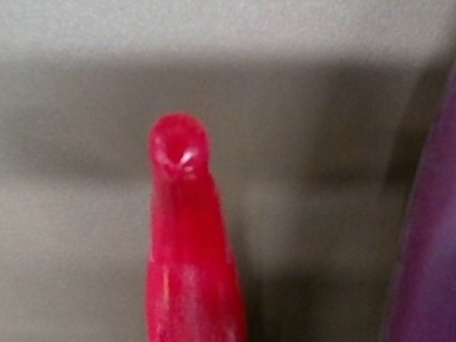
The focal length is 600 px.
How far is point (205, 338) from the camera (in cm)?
13.5
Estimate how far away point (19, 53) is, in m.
0.14
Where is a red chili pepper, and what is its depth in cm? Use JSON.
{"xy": [194, 291], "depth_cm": 13.1}
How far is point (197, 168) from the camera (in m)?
0.12
